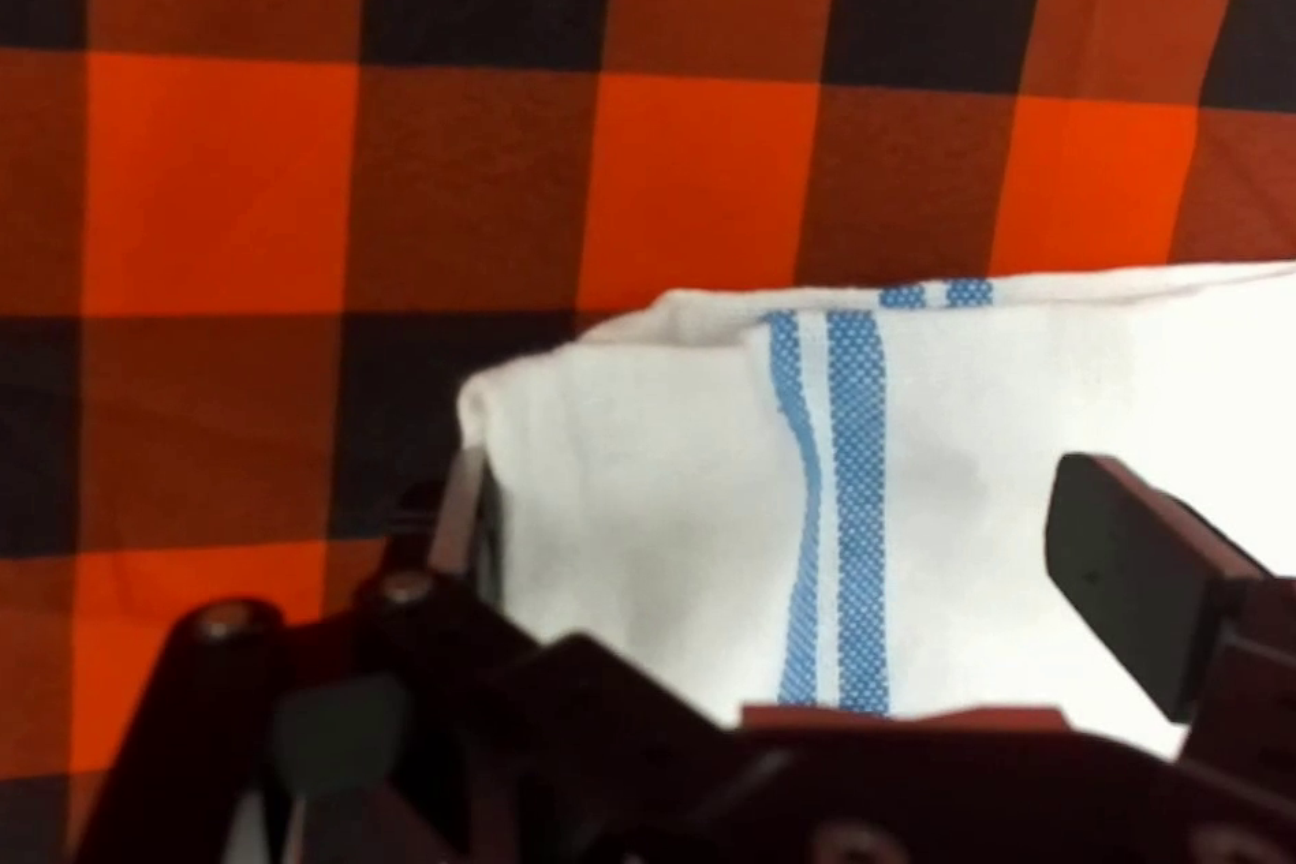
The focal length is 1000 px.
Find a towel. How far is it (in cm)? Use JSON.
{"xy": [977, 427], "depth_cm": 19.0}
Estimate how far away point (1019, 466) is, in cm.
19.5
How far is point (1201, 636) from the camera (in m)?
0.13
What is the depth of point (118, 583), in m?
0.17
